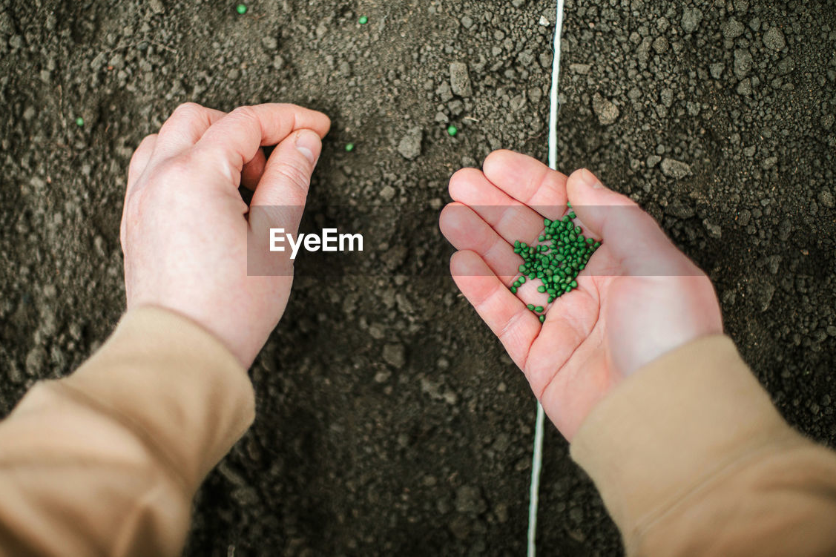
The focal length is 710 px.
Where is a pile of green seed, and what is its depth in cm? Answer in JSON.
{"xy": [555, 259], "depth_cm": 33.4}
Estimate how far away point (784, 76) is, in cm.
36.5
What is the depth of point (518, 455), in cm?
35.9
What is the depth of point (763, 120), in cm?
36.2
